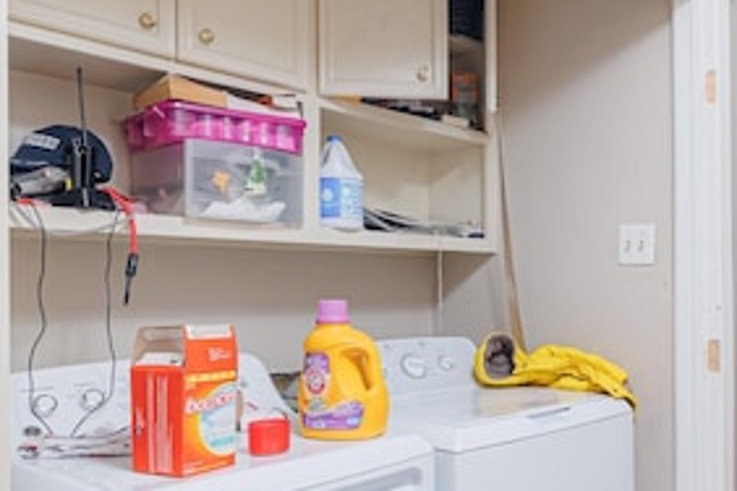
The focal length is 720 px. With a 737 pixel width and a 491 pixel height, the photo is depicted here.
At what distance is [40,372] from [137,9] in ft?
2.52

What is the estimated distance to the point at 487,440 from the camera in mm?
1481

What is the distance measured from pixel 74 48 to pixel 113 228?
0.36m

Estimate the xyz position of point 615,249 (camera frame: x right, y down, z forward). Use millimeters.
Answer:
(725, 10, 2007)

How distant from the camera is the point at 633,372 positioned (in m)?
1.93

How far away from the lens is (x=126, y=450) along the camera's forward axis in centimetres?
142

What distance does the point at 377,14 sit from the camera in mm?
1982

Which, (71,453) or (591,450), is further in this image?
(591,450)

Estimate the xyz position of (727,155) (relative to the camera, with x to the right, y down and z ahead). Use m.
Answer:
(0.98, -0.25, 1.82)

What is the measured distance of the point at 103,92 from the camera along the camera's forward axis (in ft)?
6.22

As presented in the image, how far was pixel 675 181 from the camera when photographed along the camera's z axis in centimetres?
186

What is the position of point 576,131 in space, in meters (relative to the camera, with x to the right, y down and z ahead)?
(0.64, -0.35, 2.14)

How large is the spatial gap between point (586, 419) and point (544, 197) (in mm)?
779

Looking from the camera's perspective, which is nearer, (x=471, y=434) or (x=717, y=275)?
(x=471, y=434)

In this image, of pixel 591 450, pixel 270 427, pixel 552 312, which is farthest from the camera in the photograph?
pixel 552 312

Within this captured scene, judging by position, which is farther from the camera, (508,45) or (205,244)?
(508,45)

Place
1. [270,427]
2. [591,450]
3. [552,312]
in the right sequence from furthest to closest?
[552,312], [591,450], [270,427]

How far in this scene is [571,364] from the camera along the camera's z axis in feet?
6.41

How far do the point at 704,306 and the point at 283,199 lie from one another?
1.11 m

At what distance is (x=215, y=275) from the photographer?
201 centimetres

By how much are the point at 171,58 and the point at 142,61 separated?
58 millimetres

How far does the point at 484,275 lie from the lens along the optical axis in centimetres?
235

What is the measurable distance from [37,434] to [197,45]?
87 centimetres
